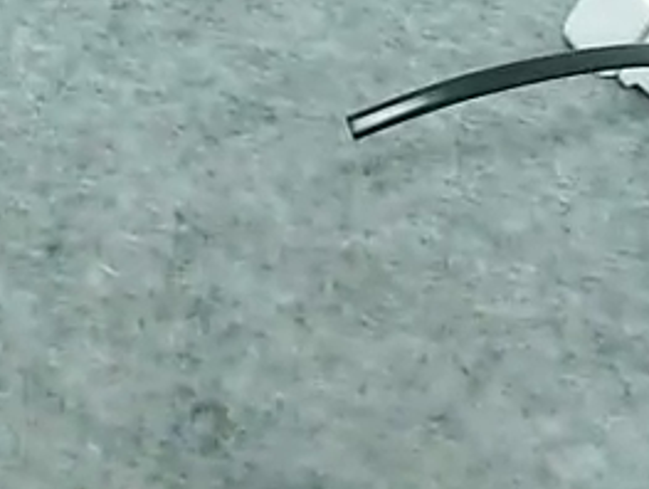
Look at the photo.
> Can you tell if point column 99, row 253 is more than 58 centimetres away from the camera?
No.
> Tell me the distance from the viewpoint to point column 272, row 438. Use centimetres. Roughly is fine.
21
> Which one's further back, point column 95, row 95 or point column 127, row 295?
point column 95, row 95
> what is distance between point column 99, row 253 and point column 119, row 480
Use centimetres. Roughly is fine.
6
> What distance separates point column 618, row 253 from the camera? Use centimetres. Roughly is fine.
27
